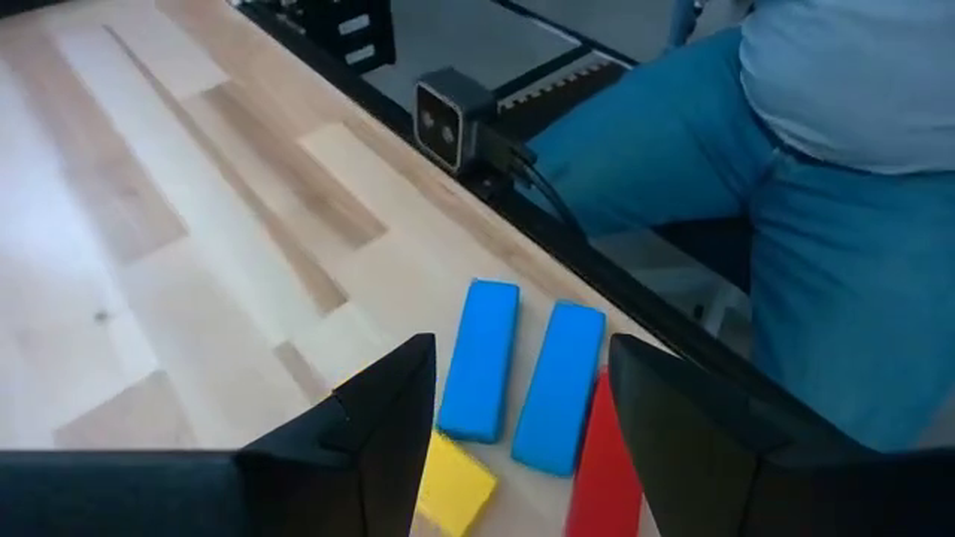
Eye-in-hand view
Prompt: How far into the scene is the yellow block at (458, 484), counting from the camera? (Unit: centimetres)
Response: 17.8 cm

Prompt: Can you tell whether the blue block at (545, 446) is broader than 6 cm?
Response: nope

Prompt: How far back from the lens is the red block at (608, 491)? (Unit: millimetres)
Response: 176 mm

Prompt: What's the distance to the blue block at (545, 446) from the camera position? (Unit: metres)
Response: 0.187 m

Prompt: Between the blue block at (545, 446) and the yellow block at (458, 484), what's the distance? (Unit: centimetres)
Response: 3.6 cm

